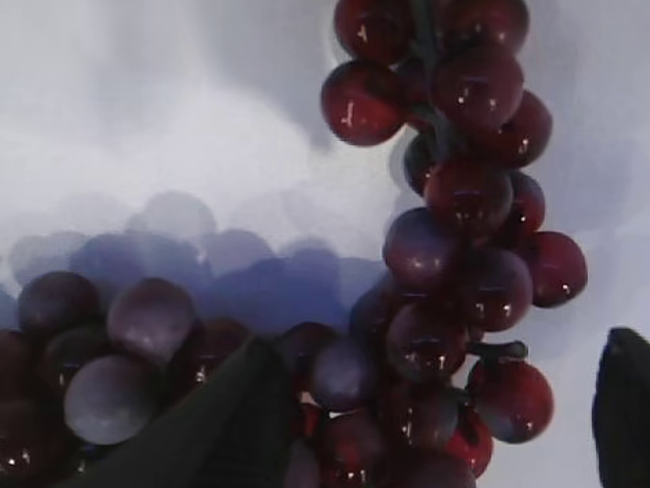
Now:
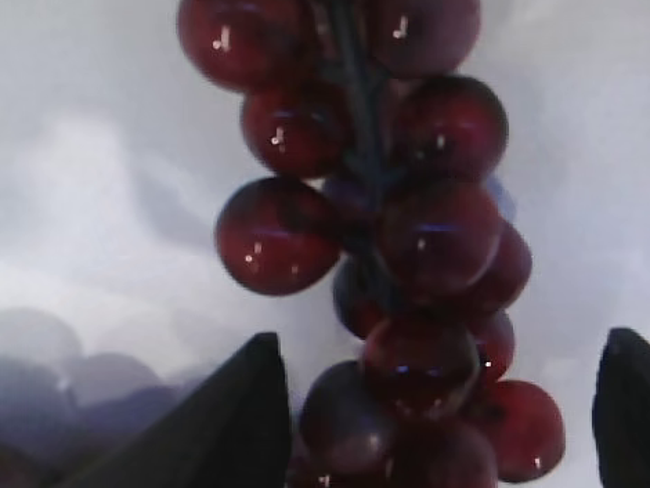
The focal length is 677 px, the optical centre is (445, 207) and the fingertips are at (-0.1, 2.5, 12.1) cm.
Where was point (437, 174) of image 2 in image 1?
[475, 44]
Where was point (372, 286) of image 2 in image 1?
[433, 149]
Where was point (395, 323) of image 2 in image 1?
[449, 162]
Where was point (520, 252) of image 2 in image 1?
[542, 112]
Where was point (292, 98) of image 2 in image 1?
out of view
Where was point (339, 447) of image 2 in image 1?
[411, 263]
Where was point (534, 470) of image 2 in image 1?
[563, 294]
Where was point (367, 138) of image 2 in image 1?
[424, 27]
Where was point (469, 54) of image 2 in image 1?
out of view
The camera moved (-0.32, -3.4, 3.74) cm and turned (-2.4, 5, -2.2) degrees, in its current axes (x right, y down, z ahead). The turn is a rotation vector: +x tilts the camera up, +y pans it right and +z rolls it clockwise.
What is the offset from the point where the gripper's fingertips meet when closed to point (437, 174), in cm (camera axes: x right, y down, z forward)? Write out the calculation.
In image 1: (475, 44)
Lens distortion: small
With the camera's turn undone = (475, 44) rotated by (2.4, -5, 2.2) degrees = (423, 14)
Shift in y = 14 − 174 = -160 px
Pixels from centre = 14 − 207 = -193 px
Depth = (focal length × move down − pixels from centre × move ahead) ÷ shift = (677 × (-3.4) − (-193) × 3.74) ÷ (-160) = (-2301.8 − (-721.82)) ÷ (-160) = -1579.98 ÷ (-160) = 9.9 cm
Right of the camera = (x − centre x) × depth ÷ focal length = (437 − 445) × 9.9 ÷ 677 = -0.1 cm
Down from the camera = (y − centre y) × depth ÷ focal length = (174 − 207) × 9.9 ÷ 677 = -0.5 cm
From the fingertips = (right, down, depth) − fingertips = (-0.1, -0.5, 9.9) − (-0.1, 2.5, 12.1) = (0.0, -3.0, -2.2) cm
Would closing now pinch that exact spot? no
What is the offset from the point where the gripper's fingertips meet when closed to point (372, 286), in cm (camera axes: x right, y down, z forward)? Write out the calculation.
In image 1: (433, 149)
Lens distortion: small
With the camera's turn undone = (433, 149) rotated by (2.4, -5, 2.2) degrees = (376, 118)
Shift in y = 118 − 286 = -168 px
Pixels from centre = 118 − 207 = -89 px
Depth = (focal length × move down − pixels from centre × move ahead) ÷ shift = (677 × (-3.4) − (-89) × 3.74) ÷ (-168) = (-2301.8 − (-332.86)) ÷ (-168) = -1968.94 ÷ (-168) = 11.7 cm
Right of the camera = (x − centre x) × depth ÷ focal length = (372 − 445) × 11.7 ÷ 677 = -1.3 cm
Down from the camera = (y − centre y) × depth ÷ focal length = (286 − 207) × 11.7 ÷ 677 = 1.4 cm
From the fingertips = (right, down, depth) − fingertips = (-1.3, 1.4, 11.7) − (-0.1, 2.5, 12.1) = (-1.2, -1.1, -0.4) cm
Would closing now pinch that exact spot? maybe
